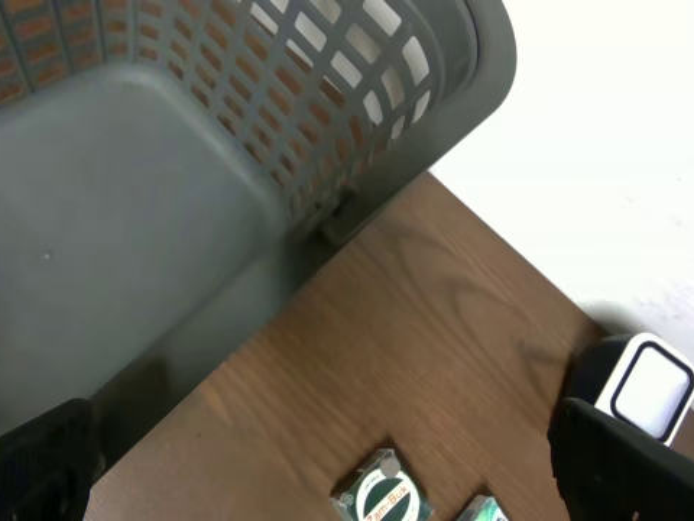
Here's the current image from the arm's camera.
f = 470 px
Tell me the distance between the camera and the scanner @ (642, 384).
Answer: roughly 466 millimeters
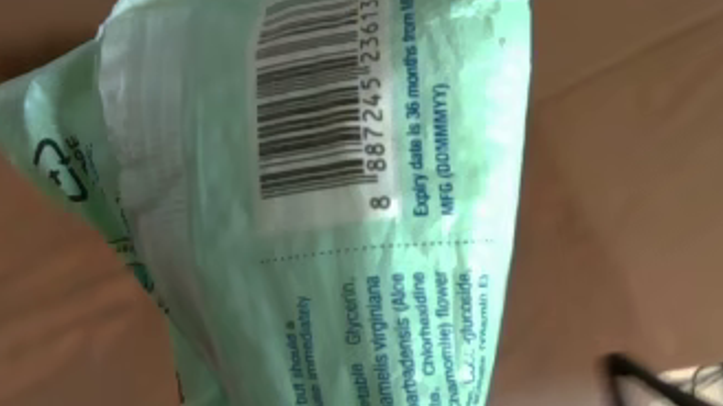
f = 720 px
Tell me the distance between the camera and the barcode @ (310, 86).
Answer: roughly 76 millimeters
